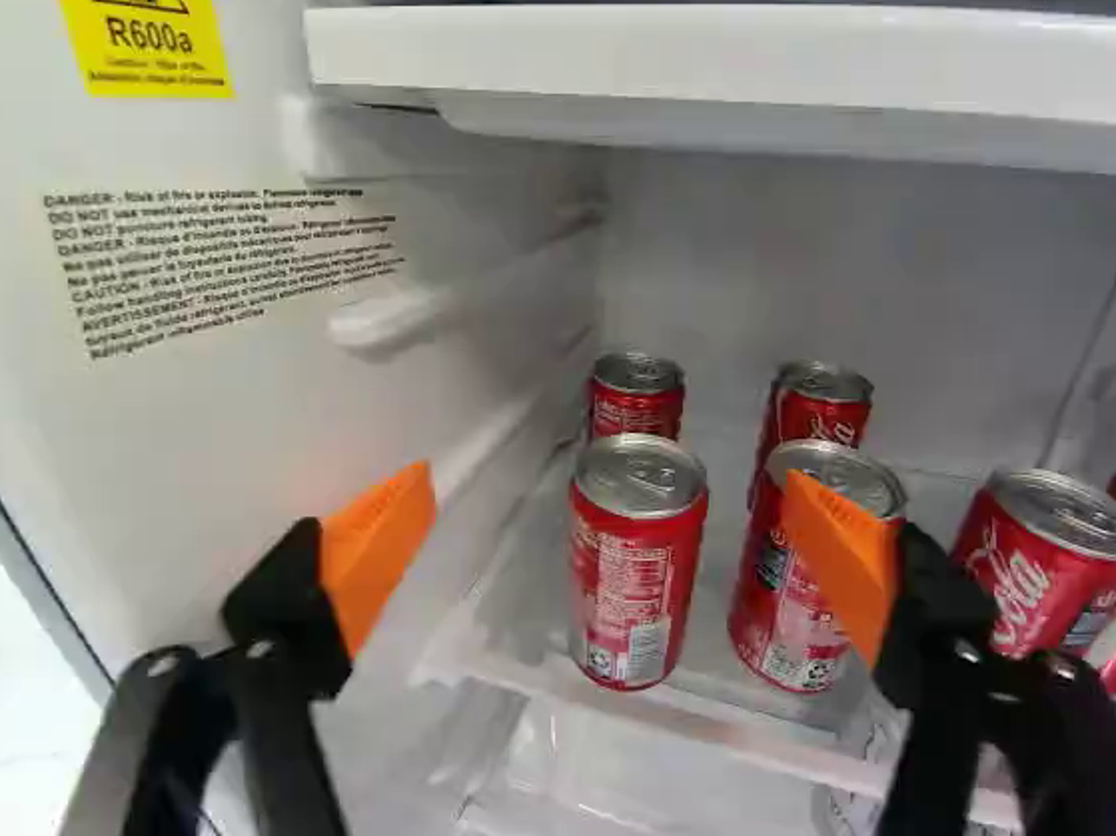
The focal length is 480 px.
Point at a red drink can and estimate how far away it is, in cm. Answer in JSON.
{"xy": [637, 388], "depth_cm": 26.7}
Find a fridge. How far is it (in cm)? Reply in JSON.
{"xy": [402, 148], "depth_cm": 16.0}
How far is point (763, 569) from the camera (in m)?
0.20
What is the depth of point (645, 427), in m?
0.27
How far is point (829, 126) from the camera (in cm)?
10.0
